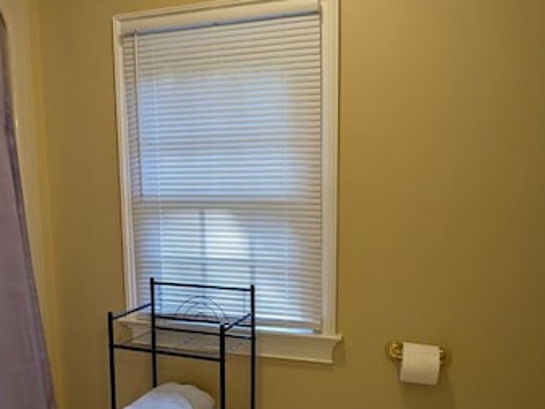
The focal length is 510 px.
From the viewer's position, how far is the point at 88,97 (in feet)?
6.98

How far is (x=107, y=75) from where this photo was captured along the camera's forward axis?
2.10m

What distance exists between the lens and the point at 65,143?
7.13 ft

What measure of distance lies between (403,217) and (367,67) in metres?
0.53

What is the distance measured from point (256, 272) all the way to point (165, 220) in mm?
439

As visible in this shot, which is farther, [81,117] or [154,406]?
[81,117]

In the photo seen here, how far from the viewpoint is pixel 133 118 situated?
208 cm

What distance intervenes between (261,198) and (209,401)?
809 mm

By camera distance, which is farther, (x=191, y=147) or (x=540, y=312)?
(x=191, y=147)

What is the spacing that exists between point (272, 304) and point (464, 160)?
86cm

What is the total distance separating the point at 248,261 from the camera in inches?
77.1

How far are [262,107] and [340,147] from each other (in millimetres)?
327

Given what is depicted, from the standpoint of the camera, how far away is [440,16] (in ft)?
5.67

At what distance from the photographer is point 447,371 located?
175 cm

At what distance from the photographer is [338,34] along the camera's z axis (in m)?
1.82

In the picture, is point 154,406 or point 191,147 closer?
point 154,406

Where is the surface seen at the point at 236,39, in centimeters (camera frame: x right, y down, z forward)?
(-13, -59, 193)

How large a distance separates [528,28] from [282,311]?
1.24 m

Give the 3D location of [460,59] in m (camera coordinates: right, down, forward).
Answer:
(0.61, -0.46, 1.71)

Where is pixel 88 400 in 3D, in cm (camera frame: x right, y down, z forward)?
(-84, 89, 220)

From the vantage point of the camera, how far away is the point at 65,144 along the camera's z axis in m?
2.17
